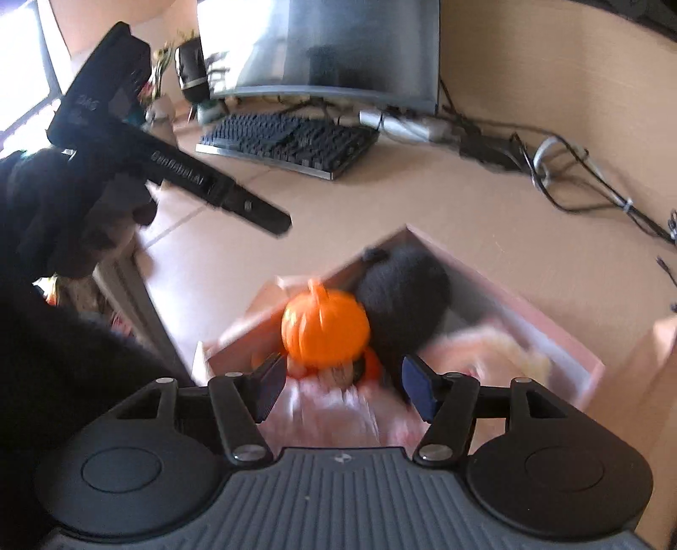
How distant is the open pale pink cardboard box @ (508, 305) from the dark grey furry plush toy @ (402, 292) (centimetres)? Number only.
7.5
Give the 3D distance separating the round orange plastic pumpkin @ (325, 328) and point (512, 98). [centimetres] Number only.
46.9
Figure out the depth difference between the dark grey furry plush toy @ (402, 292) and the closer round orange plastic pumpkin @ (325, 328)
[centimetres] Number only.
3.1
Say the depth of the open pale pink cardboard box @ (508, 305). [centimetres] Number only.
19.6
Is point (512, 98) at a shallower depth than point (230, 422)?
No.
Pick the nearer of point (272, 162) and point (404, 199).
point (404, 199)
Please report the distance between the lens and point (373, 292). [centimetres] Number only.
21.4
